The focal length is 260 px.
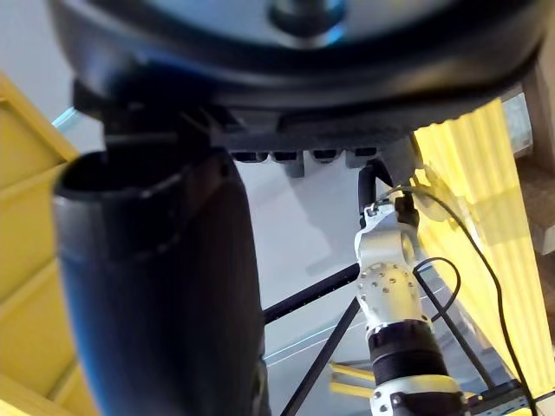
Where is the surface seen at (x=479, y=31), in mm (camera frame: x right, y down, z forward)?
(28, -26, 38)

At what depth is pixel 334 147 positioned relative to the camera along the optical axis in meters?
0.073

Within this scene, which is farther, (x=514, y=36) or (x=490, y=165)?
(x=490, y=165)

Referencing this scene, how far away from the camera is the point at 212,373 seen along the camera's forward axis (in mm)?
47

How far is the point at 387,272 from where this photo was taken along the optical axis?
37.1cm

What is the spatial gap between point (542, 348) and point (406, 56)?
0.506 meters

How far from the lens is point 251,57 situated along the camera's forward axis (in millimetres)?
44

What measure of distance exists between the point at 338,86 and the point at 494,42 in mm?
24

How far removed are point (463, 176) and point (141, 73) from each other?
0.272 m

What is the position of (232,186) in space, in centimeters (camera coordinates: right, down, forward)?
(-1.0, -0.5, 5.1)

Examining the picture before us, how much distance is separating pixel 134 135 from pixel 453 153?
262mm

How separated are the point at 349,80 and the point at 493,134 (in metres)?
0.220

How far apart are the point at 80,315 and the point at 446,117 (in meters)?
0.081

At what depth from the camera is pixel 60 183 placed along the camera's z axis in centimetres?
3.5

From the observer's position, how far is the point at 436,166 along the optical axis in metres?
0.291

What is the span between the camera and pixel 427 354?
0.997 feet

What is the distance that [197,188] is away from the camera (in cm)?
4.2

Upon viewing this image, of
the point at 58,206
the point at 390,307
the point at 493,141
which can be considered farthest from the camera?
the point at 390,307

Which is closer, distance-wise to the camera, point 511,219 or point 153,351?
point 153,351

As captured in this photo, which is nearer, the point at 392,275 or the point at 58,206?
the point at 58,206

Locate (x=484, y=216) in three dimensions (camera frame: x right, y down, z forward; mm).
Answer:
(195, 3, 258)

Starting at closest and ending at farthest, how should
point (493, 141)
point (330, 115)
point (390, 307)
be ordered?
point (330, 115) < point (493, 141) < point (390, 307)

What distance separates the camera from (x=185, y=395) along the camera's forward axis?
4.5cm
